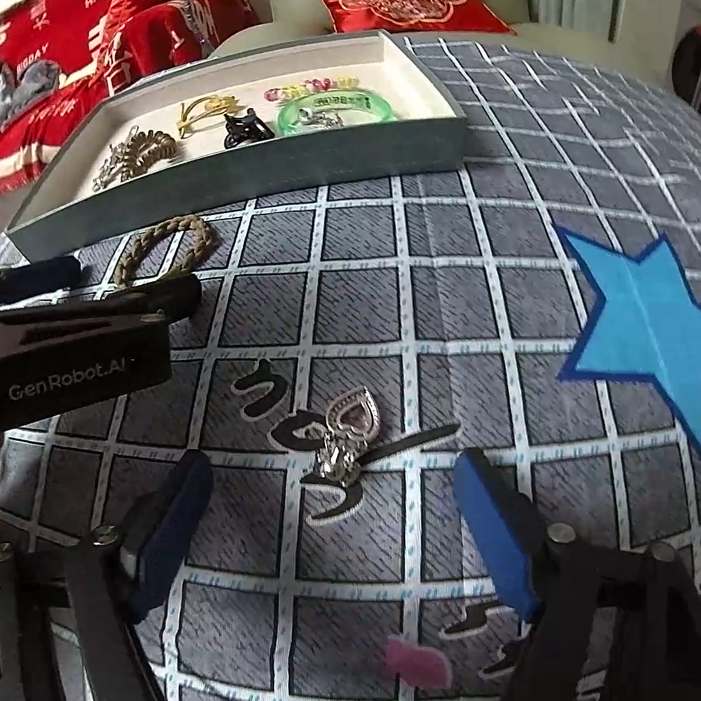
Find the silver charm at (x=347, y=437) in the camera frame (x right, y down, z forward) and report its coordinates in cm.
(0.5, 2.8, 12.7)
